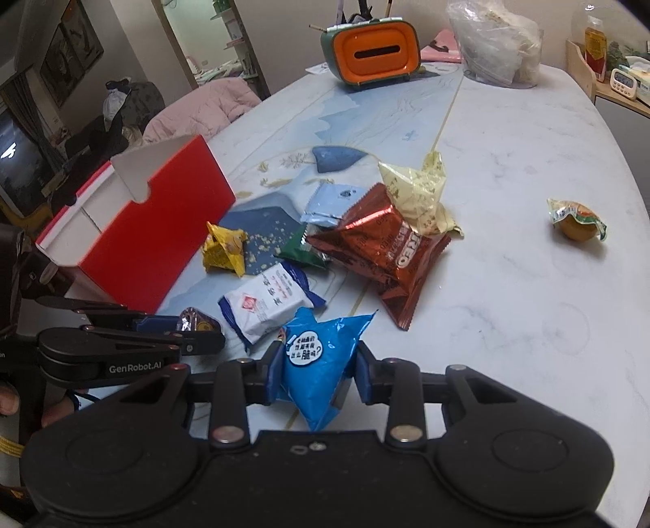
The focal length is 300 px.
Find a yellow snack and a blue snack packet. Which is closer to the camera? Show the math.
Yellow snack: pixel (222, 250), depth ≈ 28.1 cm
Blue snack packet: pixel (319, 351), depth ≈ 12.3 cm
Compare the depths: 12.3 < 28.1
Closer to the camera: blue snack packet
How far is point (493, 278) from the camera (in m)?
0.217
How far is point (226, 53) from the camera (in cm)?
301.1
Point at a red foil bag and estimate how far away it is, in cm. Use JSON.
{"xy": [373, 241], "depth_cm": 20.4}
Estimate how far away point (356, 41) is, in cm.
46.2
